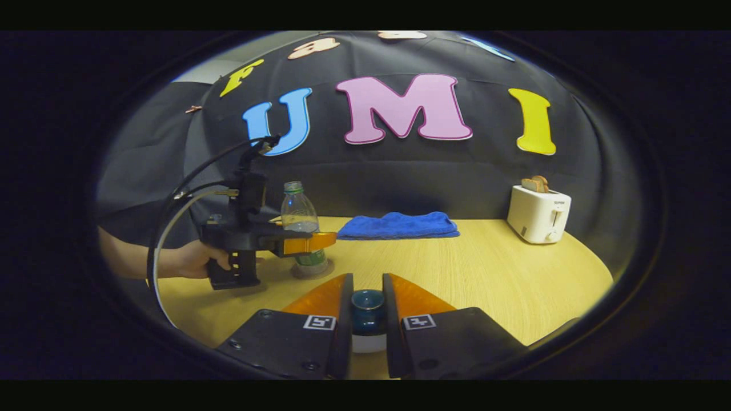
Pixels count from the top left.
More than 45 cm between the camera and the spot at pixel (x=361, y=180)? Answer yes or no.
Yes

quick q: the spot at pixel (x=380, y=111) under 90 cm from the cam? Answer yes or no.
Yes

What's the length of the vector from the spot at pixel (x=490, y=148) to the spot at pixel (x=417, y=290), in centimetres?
55.1 cm

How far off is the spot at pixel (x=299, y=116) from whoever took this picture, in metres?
0.537 m

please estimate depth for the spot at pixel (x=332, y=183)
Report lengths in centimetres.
63.1 cm

